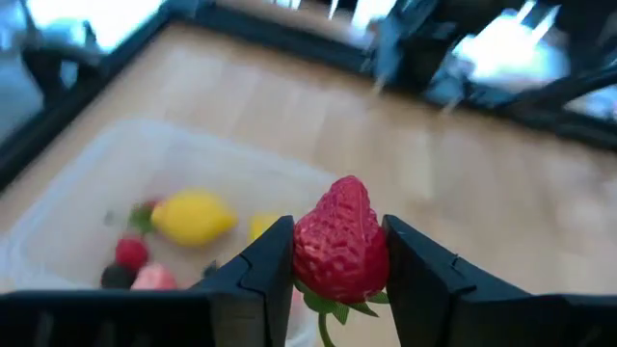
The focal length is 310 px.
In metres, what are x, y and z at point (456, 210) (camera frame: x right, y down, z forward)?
(0.161, 0.038, 0.345)

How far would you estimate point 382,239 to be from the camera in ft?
0.310

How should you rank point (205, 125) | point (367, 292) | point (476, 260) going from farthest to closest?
point (205, 125) > point (476, 260) > point (367, 292)

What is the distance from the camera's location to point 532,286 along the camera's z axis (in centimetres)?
30.5

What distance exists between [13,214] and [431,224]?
1.230 ft

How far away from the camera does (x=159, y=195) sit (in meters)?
0.285

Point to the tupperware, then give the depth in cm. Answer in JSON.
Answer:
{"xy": [67, 208], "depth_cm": 26.0}

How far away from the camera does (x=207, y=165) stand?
31.6 cm

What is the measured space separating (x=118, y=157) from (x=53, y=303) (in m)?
0.311

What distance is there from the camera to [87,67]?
32.8 centimetres

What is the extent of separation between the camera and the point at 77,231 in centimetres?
25.1

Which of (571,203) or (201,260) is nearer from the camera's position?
(201,260)

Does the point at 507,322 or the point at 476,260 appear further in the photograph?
the point at 476,260

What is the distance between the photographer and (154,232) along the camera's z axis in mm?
262

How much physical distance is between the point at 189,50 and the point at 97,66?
0.122 meters

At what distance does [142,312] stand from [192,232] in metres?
0.226

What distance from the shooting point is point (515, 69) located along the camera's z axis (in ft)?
1.748

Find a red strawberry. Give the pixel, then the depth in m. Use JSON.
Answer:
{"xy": [336, 253], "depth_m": 0.090}

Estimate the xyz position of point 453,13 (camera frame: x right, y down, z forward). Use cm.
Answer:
(17.0, -19.5, 37.0)
